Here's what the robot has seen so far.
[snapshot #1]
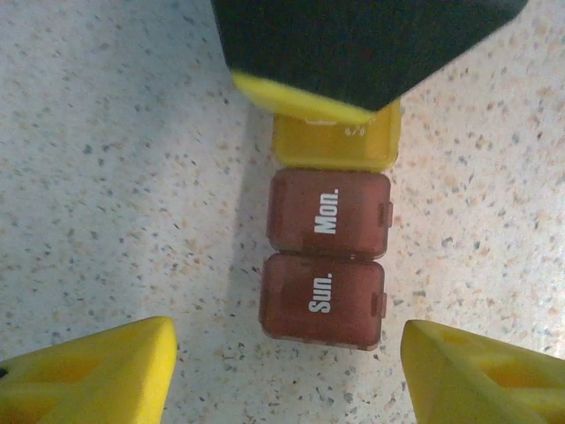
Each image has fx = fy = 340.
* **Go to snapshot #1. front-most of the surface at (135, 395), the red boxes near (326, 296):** the surface at (135, 395)
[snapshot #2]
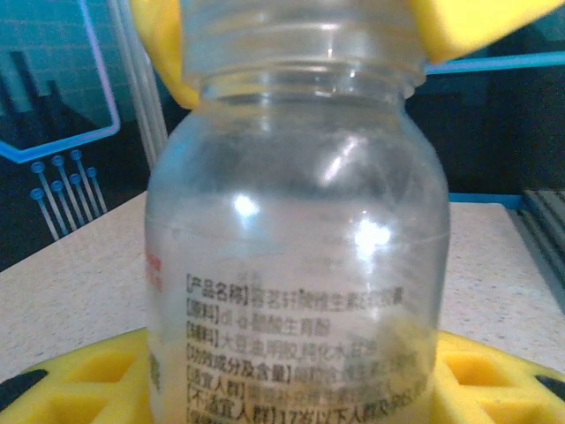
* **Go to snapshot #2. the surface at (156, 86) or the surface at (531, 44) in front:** the surface at (531, 44)
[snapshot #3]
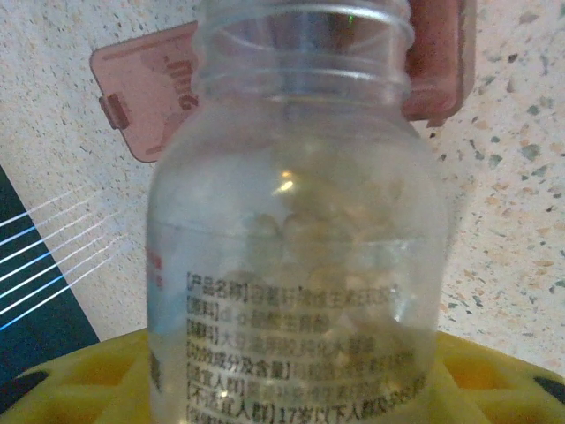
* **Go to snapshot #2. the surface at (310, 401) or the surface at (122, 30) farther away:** the surface at (122, 30)
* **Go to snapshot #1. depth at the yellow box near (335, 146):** 11.3 centimetres
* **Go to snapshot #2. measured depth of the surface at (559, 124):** 52.4 centimetres
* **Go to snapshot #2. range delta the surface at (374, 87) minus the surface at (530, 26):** -43.4 centimetres
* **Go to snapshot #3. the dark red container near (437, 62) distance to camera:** 7.2 centimetres
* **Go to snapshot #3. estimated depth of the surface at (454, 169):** 8.7 centimetres
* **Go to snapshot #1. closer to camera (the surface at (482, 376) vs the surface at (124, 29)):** the surface at (482, 376)
